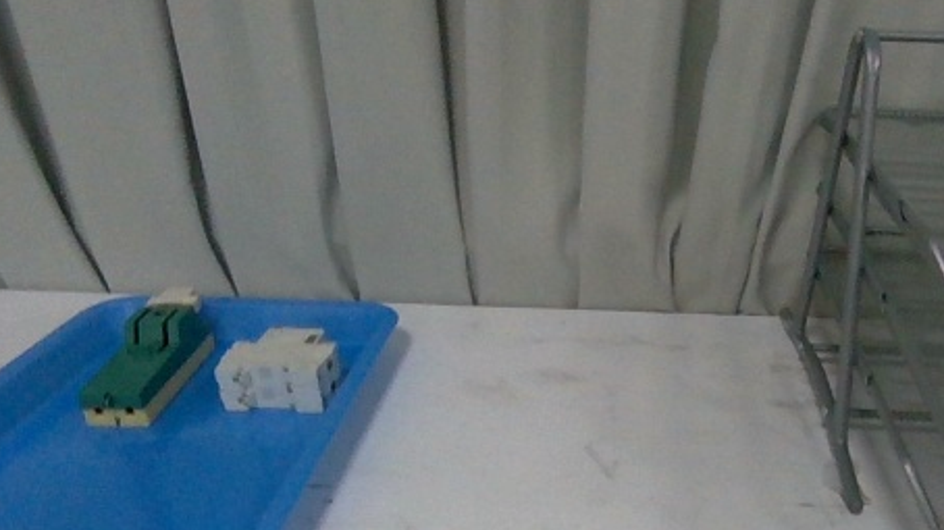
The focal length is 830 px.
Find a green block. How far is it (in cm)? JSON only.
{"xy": [140, 368], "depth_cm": 58.7}
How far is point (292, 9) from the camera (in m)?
0.599
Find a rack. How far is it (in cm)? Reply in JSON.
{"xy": [849, 281], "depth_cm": 54.1}
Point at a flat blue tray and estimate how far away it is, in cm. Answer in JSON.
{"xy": [59, 491], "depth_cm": 52.2}
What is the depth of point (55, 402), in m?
0.606
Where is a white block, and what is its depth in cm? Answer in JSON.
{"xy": [277, 373], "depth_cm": 57.6}
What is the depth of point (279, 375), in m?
0.578
